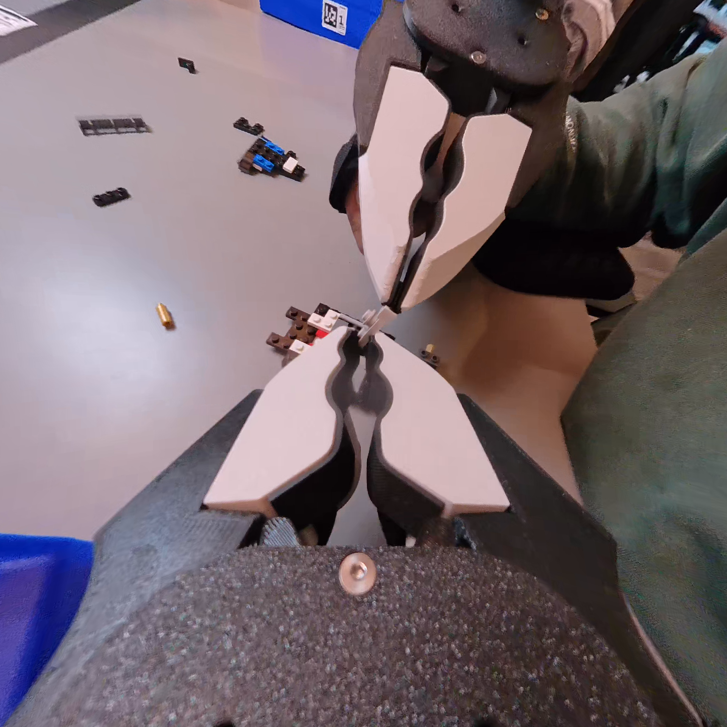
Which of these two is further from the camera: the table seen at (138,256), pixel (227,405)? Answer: table seen at (138,256)
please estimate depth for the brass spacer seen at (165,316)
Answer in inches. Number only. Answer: 7.2
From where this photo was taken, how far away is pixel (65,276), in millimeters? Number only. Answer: 187
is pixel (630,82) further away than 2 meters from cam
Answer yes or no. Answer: No
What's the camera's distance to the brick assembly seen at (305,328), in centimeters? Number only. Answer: 19.9
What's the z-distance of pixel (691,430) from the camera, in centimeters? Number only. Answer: 15.5
